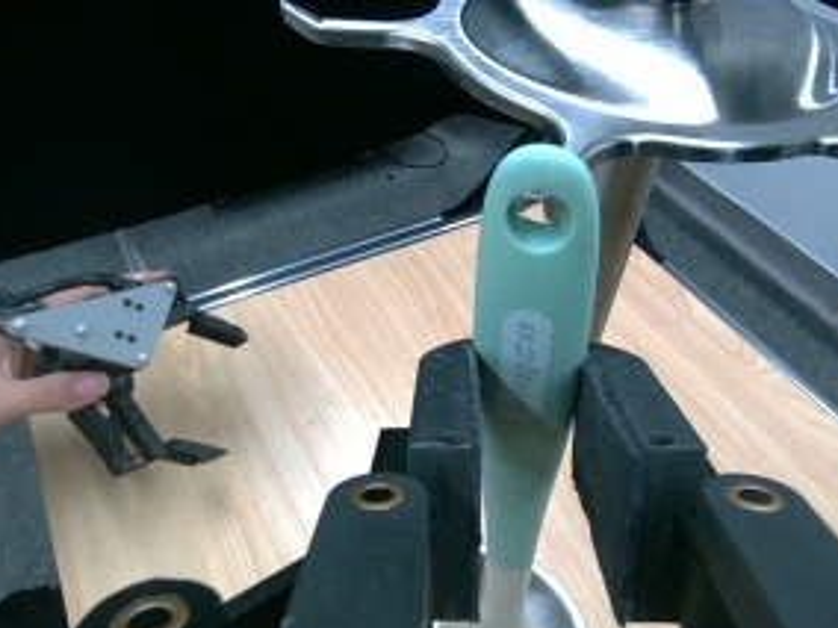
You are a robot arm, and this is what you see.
Width-wise, the mint-green handle at (535, 257) comes in at 1.6 cm.
The mint-green handle at (535, 257) lies at roughly 8.8 cm from the camera.
